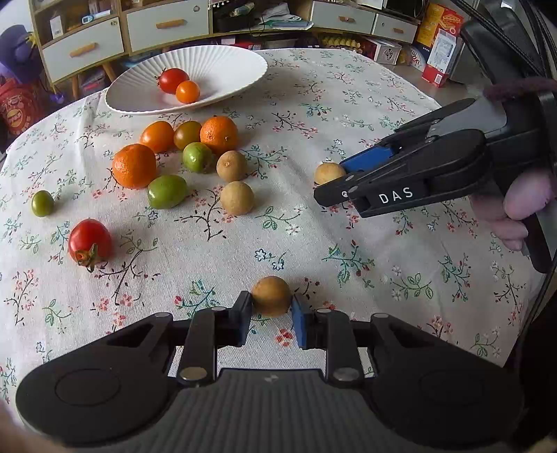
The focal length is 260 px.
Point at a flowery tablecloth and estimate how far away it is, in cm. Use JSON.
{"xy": [348, 105], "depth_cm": 32.1}
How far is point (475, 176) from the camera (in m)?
0.094
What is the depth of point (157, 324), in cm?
8.7
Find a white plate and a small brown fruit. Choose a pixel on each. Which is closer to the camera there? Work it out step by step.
White plate: at (226, 66), depth ≈ 31.1 cm
Small brown fruit: at (271, 295), depth ≈ 14.6 cm
Compare the depths: 14.6 < 31.1
Closer: small brown fruit
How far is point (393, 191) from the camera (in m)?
0.125
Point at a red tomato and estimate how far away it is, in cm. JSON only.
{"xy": [89, 241], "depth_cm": 15.5}
